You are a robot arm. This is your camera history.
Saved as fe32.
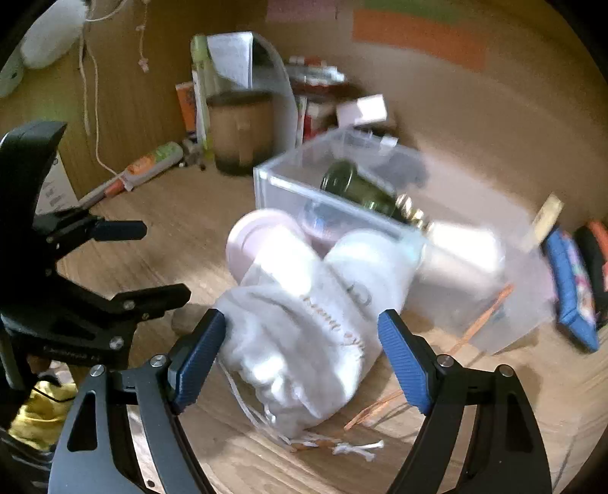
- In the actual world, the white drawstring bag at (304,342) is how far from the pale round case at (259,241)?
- about 7.4 cm
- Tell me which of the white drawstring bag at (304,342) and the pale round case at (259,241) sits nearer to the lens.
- the white drawstring bag
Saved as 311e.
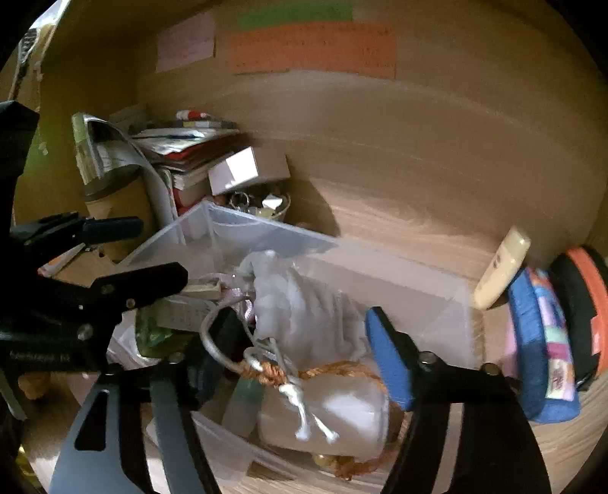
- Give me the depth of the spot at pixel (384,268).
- about 18.1 cm
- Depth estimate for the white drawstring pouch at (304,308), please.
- about 11.3 cm
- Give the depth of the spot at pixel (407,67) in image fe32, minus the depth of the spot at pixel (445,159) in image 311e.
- 4.0 cm
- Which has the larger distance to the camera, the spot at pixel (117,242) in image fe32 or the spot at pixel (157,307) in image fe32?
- the spot at pixel (117,242) in image fe32
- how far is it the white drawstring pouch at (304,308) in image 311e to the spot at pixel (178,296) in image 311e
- about 7.9 cm
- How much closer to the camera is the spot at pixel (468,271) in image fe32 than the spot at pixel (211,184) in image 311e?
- 13.9 cm
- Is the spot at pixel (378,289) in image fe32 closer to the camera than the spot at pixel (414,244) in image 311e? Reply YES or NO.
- YES
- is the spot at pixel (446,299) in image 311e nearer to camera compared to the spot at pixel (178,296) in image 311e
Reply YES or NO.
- NO
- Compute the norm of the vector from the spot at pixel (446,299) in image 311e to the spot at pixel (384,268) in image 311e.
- about 6.3 cm
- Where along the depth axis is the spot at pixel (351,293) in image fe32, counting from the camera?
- about 13.8 cm
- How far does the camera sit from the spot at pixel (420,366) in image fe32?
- about 6.7 cm
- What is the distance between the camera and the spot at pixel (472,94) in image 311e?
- about 14.6 cm
